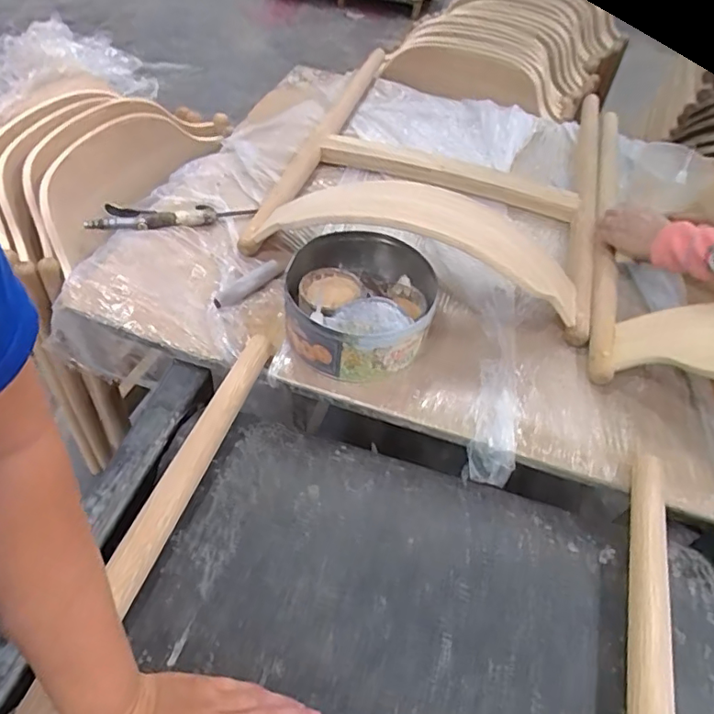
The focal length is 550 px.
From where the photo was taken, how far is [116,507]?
0.59m

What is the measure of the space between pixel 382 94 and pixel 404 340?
86.7 centimetres

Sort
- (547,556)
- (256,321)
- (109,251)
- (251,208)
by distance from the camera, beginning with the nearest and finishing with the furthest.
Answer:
(547,556) < (256,321) < (109,251) < (251,208)

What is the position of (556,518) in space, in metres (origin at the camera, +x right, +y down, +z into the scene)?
(0.227, 0.183, 0.620)

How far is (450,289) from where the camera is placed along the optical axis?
810 millimetres

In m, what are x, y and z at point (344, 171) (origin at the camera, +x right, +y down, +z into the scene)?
(-0.023, -0.349, 1.024)

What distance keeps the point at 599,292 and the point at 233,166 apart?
2.148 ft

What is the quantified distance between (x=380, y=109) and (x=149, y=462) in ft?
3.11

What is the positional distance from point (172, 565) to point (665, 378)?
2.090ft

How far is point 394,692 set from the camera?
489mm

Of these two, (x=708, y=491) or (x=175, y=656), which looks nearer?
(x=175, y=656)

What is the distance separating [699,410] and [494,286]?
304mm

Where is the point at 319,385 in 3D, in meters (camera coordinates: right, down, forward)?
(-0.046, 0.036, 0.680)

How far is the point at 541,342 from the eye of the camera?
756 mm

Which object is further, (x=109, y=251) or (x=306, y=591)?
(x=109, y=251)

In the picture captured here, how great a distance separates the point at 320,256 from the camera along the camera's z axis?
76.3 cm

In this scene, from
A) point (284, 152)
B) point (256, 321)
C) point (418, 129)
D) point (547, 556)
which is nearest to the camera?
point (547, 556)

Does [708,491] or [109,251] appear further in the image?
[109,251]

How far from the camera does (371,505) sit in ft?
1.97

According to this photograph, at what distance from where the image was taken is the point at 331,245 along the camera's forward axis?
29.87 inches

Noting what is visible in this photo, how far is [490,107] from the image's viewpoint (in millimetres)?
1100

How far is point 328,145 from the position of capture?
100.8 cm

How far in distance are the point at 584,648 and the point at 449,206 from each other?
524mm
